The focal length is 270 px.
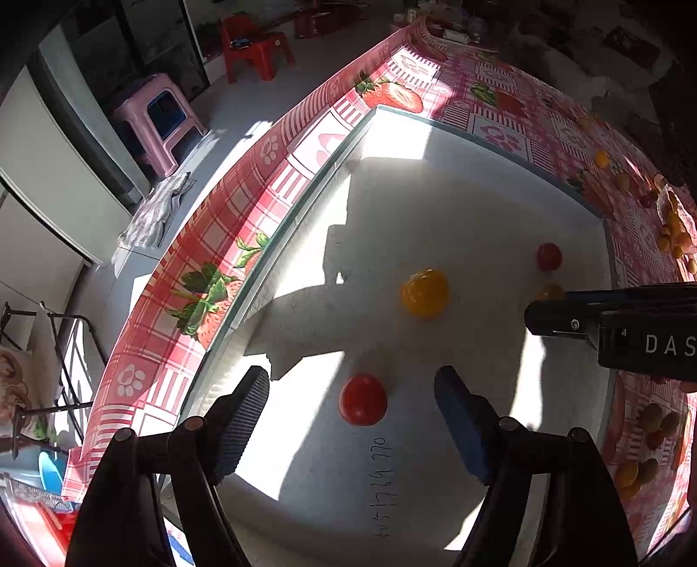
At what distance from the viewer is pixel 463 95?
0.244 metres

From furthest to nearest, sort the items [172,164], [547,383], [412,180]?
[172,164] → [412,180] → [547,383]

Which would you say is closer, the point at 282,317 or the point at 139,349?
the point at 139,349

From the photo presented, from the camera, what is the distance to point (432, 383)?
0.416ft

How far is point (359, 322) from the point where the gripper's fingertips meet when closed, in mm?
24

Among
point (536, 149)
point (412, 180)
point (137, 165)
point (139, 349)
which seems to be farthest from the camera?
point (137, 165)

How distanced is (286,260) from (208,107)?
175.1 cm

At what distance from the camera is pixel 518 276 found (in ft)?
0.490

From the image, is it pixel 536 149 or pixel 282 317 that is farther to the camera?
pixel 536 149

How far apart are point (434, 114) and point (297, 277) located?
225 millimetres

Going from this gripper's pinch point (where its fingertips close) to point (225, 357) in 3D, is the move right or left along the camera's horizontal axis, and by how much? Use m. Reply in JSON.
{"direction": "left", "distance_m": 0.058}

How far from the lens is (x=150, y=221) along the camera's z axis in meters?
0.850

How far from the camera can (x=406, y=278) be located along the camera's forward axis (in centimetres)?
14.7

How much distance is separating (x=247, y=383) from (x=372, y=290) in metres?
0.080

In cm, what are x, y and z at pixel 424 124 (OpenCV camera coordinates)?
(5.4, -12.7, 16.2)

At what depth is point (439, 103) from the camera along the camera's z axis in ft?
0.753

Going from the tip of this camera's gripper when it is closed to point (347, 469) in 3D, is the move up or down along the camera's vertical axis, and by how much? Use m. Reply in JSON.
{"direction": "down", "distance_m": 0.049}

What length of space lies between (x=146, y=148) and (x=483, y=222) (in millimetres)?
1344

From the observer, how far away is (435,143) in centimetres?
17.3

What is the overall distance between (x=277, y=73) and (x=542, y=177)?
77.96 inches

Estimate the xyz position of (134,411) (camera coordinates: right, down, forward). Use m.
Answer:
(-0.113, 0.059, 0.097)

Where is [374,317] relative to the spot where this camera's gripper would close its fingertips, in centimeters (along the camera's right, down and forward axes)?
(1.2, -2.5, 0.8)

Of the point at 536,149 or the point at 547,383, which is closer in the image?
the point at 547,383

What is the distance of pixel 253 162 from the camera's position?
130 mm

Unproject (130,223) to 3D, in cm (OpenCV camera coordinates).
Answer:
(-97.0, -32.6, 85.5)

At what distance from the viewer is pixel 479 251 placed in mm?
154

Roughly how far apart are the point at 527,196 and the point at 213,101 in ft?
6.067
